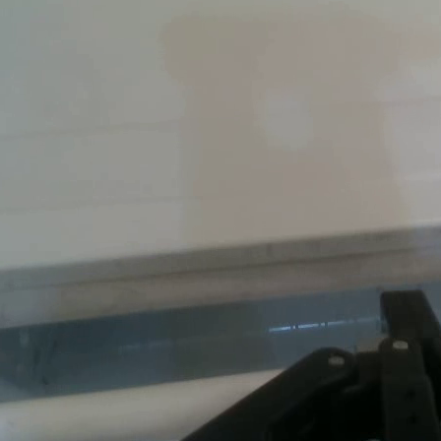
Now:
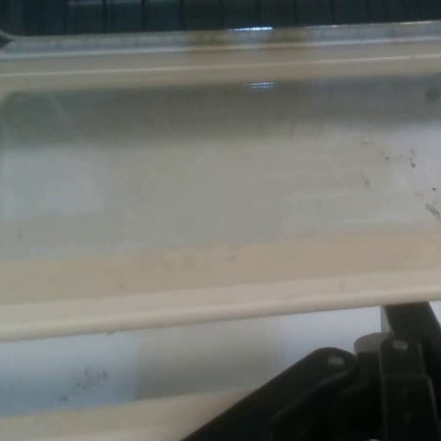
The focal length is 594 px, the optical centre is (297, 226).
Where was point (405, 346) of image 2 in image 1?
on the gripper
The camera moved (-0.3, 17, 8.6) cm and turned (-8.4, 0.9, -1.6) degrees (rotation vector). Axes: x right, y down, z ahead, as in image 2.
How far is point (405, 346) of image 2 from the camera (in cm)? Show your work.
Match in image 1: it moves with the camera, so can't triangulate
Estimated depth: about 13.5 cm
